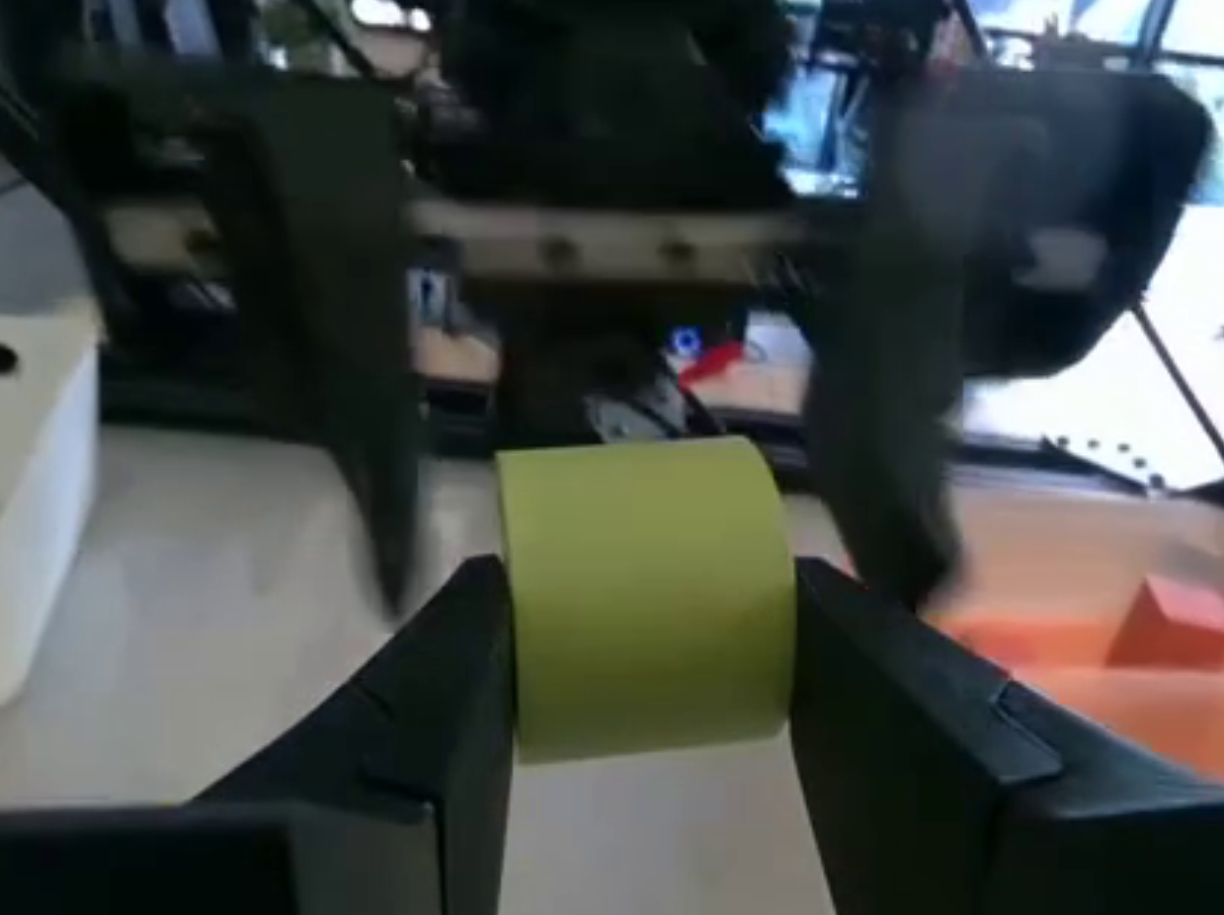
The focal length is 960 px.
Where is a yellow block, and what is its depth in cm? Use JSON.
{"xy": [647, 540], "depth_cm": 9.6}
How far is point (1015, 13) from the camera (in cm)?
386.3
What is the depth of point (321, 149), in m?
0.131
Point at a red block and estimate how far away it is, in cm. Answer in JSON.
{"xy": [1181, 635], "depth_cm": 37.3}
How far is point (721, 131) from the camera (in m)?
0.160
